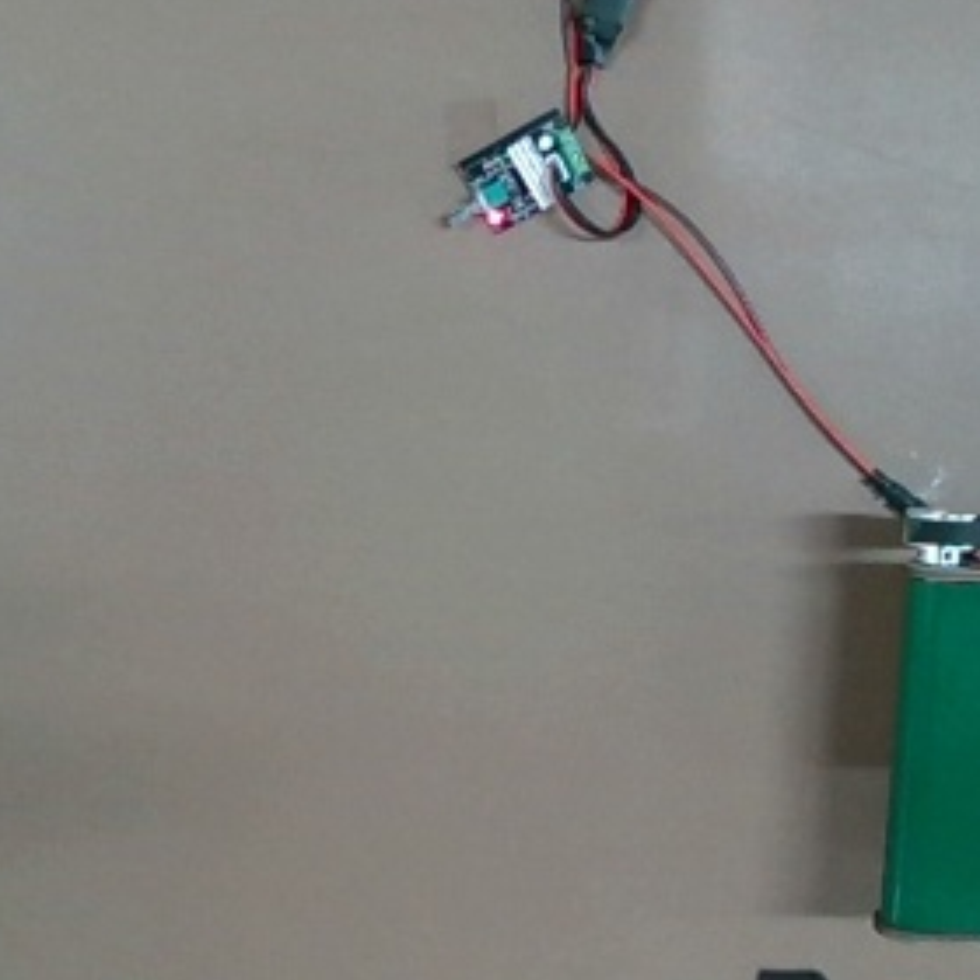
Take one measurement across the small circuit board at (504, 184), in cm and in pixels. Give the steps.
True span ≈ 6.4 cm
Edge pixels: (448, 216), (579, 143)
Span in pixels = √((579 - 448)² + (216 - 143)²) = 150 px
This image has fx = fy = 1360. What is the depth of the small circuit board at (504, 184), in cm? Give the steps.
Distance = focal length × true span / span in pixels = 1360 × 6.4 / 150 = 58.0 cm
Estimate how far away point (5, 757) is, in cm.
60.9
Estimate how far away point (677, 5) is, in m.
0.586
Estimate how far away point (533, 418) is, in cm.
60.3
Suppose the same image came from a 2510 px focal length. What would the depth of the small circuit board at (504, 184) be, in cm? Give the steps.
Distance = focal length × true span / span in pixels = 2510 × 6.4 / 150 = 107.1 cm
